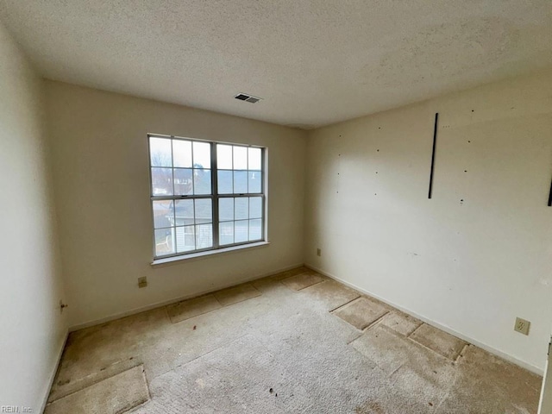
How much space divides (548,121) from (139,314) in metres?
3.91

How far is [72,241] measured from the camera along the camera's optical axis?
2.00m

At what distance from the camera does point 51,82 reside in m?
1.82

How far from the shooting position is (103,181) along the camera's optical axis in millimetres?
2090

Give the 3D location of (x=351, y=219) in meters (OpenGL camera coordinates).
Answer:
(1.02, -0.17, -2.98)

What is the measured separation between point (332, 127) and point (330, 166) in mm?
559

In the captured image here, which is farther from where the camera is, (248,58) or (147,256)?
(147,256)

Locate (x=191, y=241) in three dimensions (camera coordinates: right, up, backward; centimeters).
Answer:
(-104, -42, -271)

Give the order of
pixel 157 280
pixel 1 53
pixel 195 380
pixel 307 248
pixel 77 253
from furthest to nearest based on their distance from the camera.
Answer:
pixel 307 248
pixel 157 280
pixel 77 253
pixel 195 380
pixel 1 53

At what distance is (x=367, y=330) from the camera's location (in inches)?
83.8

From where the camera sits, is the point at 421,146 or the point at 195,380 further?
the point at 421,146

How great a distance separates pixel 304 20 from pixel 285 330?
238 cm

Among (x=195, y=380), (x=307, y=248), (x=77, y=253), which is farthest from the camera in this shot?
(x=307, y=248)

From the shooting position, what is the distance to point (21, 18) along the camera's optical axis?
3.75ft

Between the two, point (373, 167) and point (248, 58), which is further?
point (373, 167)

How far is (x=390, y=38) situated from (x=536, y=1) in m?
0.60

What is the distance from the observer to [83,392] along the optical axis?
1.46 metres

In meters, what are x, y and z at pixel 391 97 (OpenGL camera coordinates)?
(1.11, 1.06, -2.11)

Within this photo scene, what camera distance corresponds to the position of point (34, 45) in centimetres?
137

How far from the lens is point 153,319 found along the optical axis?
225 cm

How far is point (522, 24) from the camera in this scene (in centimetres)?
116

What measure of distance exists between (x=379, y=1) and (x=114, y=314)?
3197 mm

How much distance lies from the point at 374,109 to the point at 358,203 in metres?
1.14
